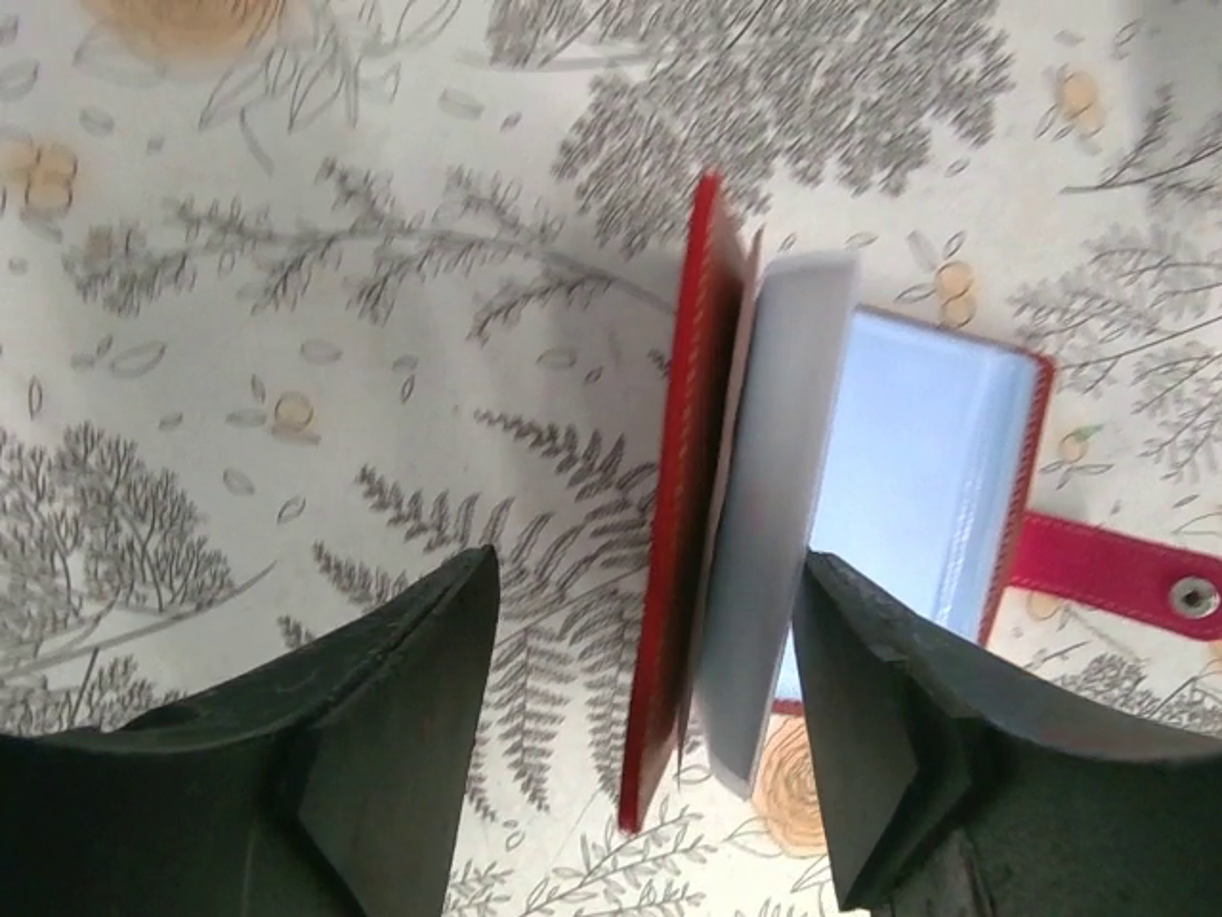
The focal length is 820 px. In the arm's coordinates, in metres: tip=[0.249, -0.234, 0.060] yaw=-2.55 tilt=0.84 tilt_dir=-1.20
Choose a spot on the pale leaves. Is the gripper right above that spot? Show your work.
Pale leaves: pixel (783, 516)
Where the gripper would land: (648, 570)
Gap right in the image: about 0.019 m
Gap up in the image: about 0.012 m
Image right, in the arm's axes = (cos(yaw), sin(yaw)) = (cos(-2.55), sin(-2.55)) = (-0.830, -0.558)
Image up, in the arm's axes = (-sin(yaw), cos(yaw)) = (0.558, -0.830)
Move = gap right * image right + gap up * image up = 0.019 * (-0.830, -0.558) + 0.012 * (0.558, -0.830) = (-0.009, -0.021) m
Target = tip + move = (0.249, -0.234) + (-0.009, -0.021) = (0.240, -0.255) m
Distance to move = sqrt((-0.009)^2 + (-0.021)^2) = 0.023 m
Lined up (within 0.02 m)? 0.023 >= 0.02, so no
